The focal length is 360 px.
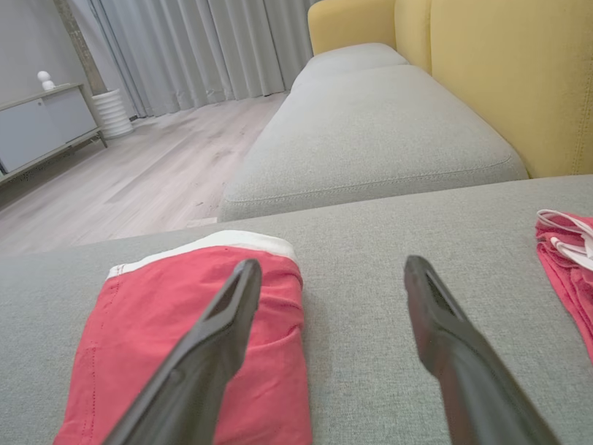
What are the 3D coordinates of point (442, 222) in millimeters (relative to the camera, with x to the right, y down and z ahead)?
(153, 0, 366)

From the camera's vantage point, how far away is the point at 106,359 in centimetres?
24.1

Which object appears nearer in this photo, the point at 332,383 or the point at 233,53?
the point at 332,383

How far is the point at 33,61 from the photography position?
111.44 inches

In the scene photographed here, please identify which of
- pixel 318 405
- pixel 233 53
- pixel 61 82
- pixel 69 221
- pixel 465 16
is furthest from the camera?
pixel 233 53

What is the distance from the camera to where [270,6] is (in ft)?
11.042

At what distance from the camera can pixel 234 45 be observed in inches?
139.72

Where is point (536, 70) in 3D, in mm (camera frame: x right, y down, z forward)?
(391, -249, 560)

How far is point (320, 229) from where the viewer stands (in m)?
0.409

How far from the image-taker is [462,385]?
6.5 cm

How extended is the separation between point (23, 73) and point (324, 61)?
7.312 ft

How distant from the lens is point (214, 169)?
1957 millimetres

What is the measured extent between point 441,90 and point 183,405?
1066 mm

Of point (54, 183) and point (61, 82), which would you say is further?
point (61, 82)

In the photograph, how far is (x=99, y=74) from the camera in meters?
3.302

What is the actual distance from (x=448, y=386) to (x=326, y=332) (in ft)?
0.650

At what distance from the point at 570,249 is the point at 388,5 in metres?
2.645

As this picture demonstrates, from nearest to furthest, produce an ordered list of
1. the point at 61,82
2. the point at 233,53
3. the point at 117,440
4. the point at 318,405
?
the point at 117,440 → the point at 318,405 → the point at 61,82 → the point at 233,53

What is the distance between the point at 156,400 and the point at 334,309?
0.743 ft

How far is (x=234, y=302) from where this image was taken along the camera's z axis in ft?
0.300

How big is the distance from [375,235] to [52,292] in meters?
0.362

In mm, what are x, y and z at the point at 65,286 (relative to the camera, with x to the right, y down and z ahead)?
(-262, 73, 424)
